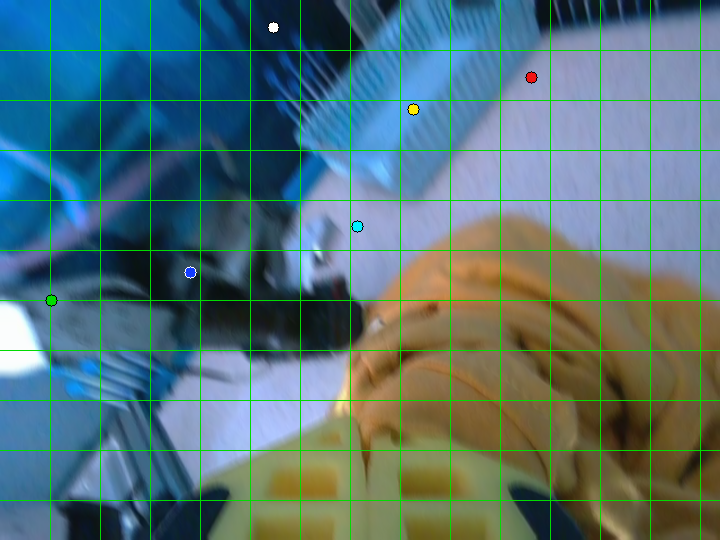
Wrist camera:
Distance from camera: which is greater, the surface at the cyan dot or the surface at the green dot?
the surface at the cyan dot
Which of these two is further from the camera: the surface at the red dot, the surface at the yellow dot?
The farther one is the surface at the yellow dot.
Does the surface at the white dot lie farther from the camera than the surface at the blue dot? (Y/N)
Y.
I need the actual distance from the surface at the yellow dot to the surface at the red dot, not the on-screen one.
About 16.7 centimetres apart.
